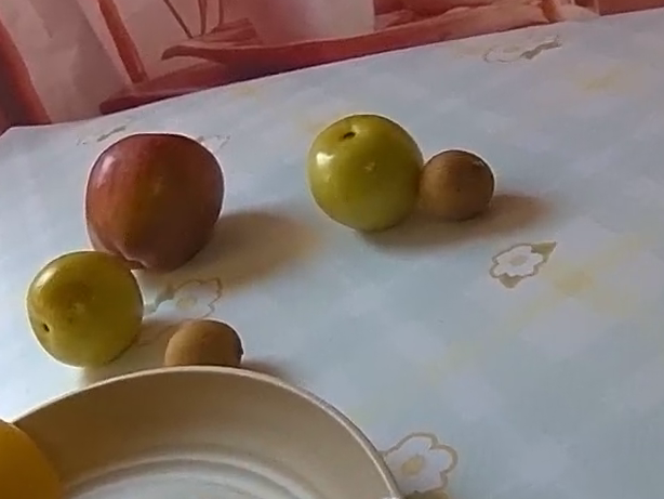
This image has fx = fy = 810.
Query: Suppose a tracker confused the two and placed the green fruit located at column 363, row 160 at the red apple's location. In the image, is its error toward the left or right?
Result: Left
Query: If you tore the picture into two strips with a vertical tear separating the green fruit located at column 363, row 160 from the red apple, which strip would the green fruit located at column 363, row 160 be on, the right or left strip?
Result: Right
